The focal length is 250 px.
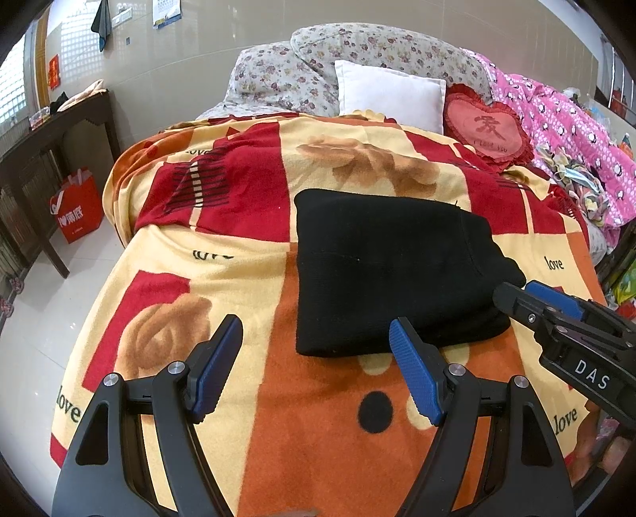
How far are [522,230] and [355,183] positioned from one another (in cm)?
28.7

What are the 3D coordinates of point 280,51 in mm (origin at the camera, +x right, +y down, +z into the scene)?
(-131, -788, 666)

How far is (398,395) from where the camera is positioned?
165 mm

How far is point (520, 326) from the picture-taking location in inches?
7.87

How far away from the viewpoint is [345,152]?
296 mm

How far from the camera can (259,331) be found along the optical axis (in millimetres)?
202

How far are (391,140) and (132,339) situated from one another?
495mm

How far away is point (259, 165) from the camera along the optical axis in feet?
0.987

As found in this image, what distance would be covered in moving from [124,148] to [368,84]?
61.41 inches

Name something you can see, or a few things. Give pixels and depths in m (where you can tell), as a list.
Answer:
- pants (382, 271): 0.190 m
- blanket (239, 278): 0.234 m
- flowered quilt (318, 68): 0.694 m
- dark desk (60, 131)
- red heart cushion (491, 129): 0.628 m
- white pillow (392, 96): 0.630 m

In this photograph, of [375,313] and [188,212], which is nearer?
[375,313]

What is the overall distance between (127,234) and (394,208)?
48.2 centimetres

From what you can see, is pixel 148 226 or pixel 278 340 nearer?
pixel 278 340

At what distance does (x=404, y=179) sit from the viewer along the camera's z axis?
29.4cm

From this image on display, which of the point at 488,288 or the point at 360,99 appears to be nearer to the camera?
the point at 488,288

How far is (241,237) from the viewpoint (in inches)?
10.87

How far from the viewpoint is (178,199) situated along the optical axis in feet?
1.007

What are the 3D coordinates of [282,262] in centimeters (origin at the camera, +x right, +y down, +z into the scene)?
(-3.3, 0.3, 25.0)
